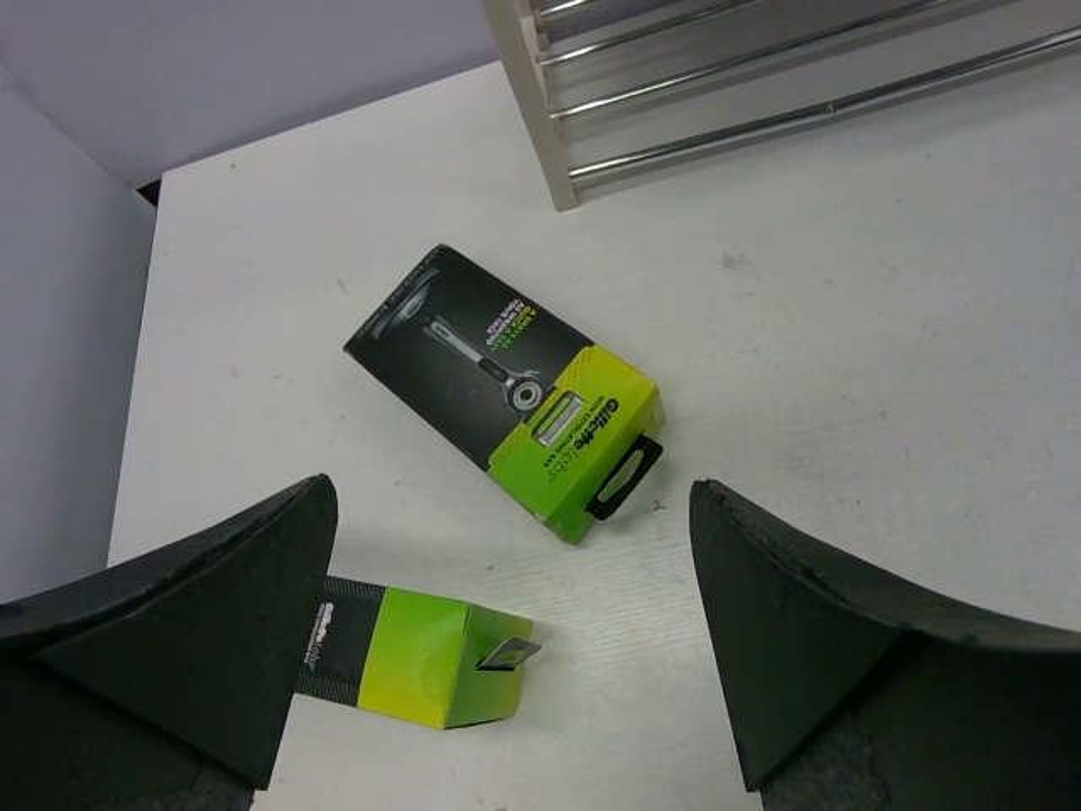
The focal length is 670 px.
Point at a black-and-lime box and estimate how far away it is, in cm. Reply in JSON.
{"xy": [561, 421], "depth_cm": 36.7}
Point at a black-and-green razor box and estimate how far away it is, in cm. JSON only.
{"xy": [429, 659], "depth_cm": 29.2}
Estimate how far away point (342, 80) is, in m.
0.574
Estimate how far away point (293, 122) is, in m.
0.604
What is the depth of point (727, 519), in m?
0.122
